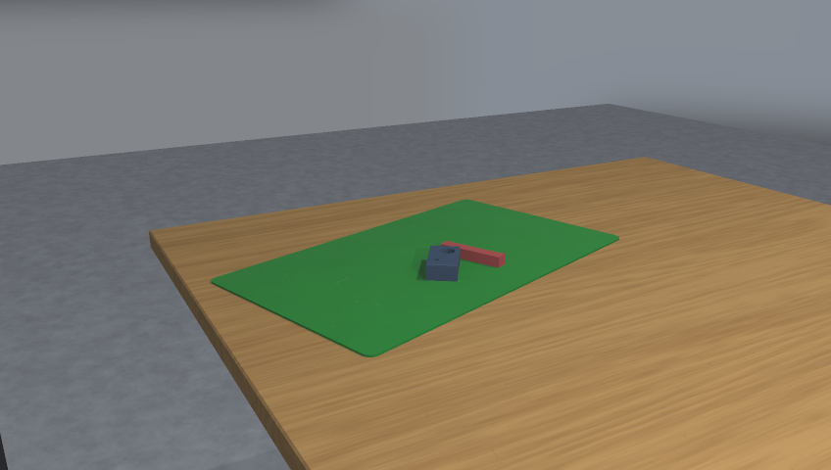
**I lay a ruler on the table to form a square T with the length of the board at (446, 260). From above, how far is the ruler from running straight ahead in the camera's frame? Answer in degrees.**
84 degrees

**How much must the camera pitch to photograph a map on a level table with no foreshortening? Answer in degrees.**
71 degrees

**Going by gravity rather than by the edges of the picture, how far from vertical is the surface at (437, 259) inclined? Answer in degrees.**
89 degrees

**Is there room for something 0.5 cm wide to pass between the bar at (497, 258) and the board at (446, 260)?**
yes

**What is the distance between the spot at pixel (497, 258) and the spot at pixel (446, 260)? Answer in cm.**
7.0 cm

